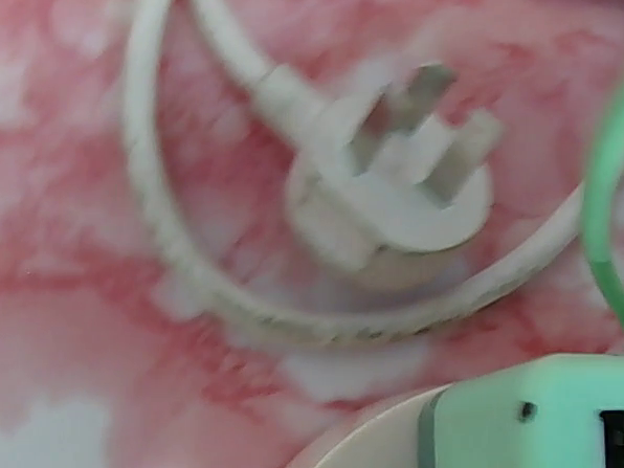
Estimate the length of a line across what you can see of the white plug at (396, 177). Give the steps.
Physical size ~ 3.8 cm
Endpoints: (288, 179), (490, 176)
Size in pixels = sqrt((490 - 288)**2 + (179 - 176)**2) = 202 px
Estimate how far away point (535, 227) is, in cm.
15.5
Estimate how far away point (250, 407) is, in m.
0.14
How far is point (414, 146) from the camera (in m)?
0.13
